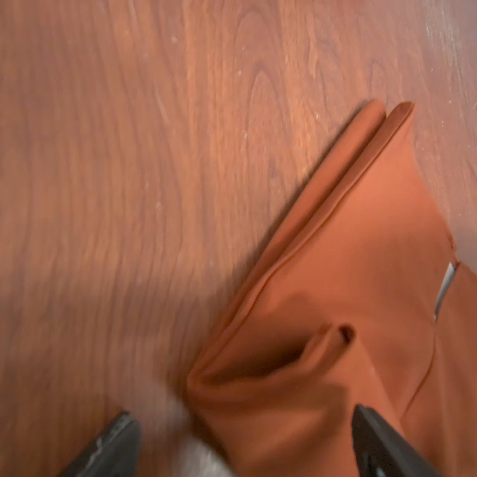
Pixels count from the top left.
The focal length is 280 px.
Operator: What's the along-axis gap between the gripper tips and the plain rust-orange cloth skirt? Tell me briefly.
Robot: Roughly 3.9cm ahead of the tips.
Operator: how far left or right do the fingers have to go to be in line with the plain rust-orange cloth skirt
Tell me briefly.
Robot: 3.8cm to the right or so.
